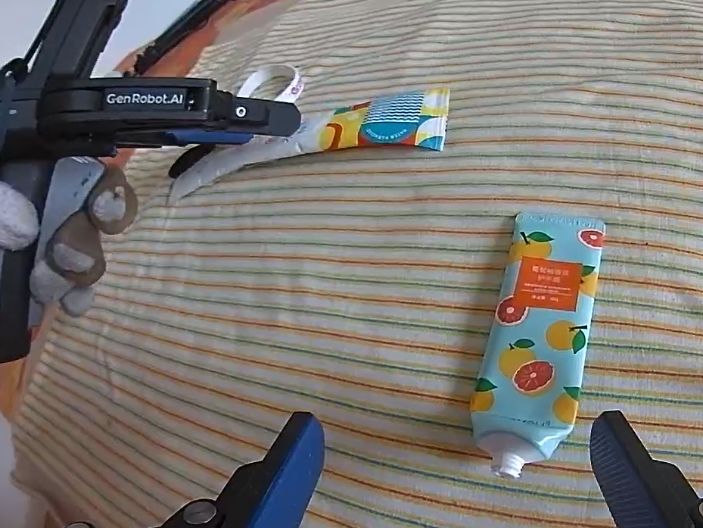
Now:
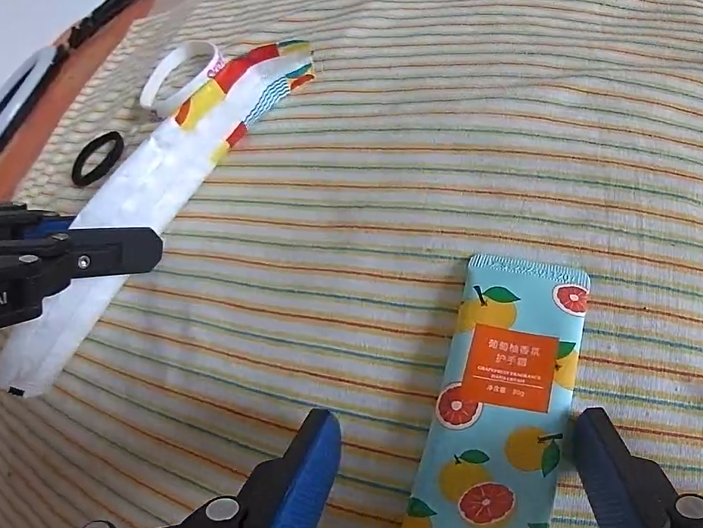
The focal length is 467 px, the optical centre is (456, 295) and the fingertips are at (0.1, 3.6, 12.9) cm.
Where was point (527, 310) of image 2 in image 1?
[559, 246]
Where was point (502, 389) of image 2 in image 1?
[542, 297]
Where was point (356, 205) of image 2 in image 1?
[430, 184]
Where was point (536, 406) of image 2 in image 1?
[567, 307]
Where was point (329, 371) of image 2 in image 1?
[415, 299]
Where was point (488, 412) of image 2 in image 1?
[533, 313]
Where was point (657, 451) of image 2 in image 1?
[662, 342]
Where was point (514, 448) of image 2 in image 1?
[552, 335]
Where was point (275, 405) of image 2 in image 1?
[373, 327]
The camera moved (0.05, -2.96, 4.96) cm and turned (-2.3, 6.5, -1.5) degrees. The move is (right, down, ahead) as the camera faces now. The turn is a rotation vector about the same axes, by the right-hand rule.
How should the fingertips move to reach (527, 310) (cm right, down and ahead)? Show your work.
In image 1: (559, 246)
Lens distortion: small
Without the rotation = (559, 246) rotated by (2.3, -6.5, 1.5) degrees = (506, 230)
Disparity in y = 230 - 310 = -80 px
Pixels from centre = 230 - 295 = -65 px
Depth = (focal length * move down - pixels from centre * move ahead) / disparity = (467 * (-2.96) - (-65) * 4.96) / (-80) = (-1382.32 - (-322.4)) / (-80) = -1059.92 / (-80) = 13.2 cm
Right of the camera = (x - centre x) * depth / focal length = (527 - 456) * 13.2 / 467 = 2.0 cm
Down from the camera = (y - centre y) * depth / focal length = (310 - 295) * 13.2 / 467 = 0.4 cm
Offset = (right, down, depth) - fingertips = (2.0, 0.4, 13.2) - (0.1, 3.6, 12.9) = (1.9, -3.2, 0.3) cm
If I closed now, would that point be between the fingertips? no
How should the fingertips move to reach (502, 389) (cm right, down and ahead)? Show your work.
In image 1: (542, 297)
Lens distortion: small
Without the rotation = (542, 297) rotated by (2.3, -6.5, 1.5) degrees = (488, 280)
Disparity in y = 280 - 389 = -109 px
Pixels from centre = 280 - 295 = -15 px
Depth = (focal length * move down - pixels from centre * move ahead) / disparity = (467 * (-2.96) - (-15) * 4.96) / (-109) = (-1382.32 - (-74.4)) / (-109) = -1307.92 / (-109) = 12.0 cm
Right of the camera = (x - centre x) * depth / focal length = (502 - 456) * 12.0 / 467 = 1.2 cm
Down from the camera = (y - centre y) * depth / focal length = (389 - 295) * 12.0 / 467 = 2.4 cm
Offset = (right, down, depth) - fingertips = (1.2, 2.4, 12.0) - (0.1, 3.6, 12.9) = (1.1, -1.2, -0.9) cm
If I closed now, would that point be between the fingertips? maybe
